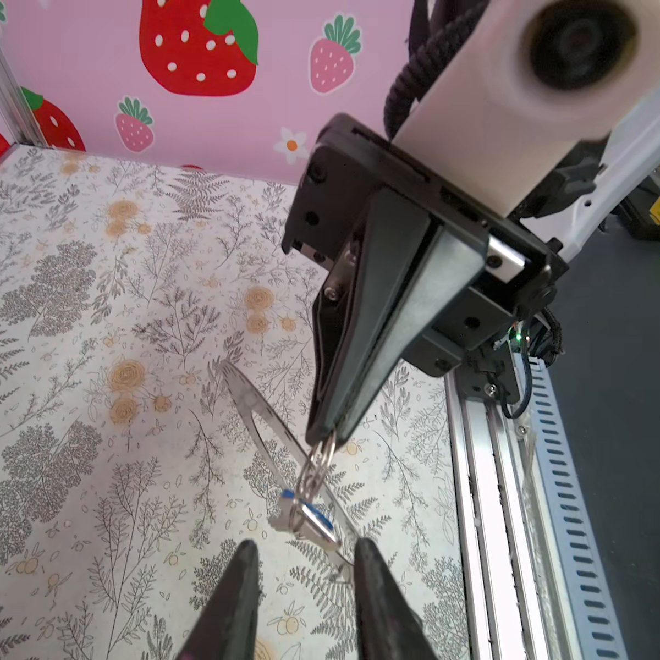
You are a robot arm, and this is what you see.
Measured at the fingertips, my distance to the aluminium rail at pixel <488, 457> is 0.369 m.
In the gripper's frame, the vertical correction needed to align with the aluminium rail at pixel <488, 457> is 0.193 m down.
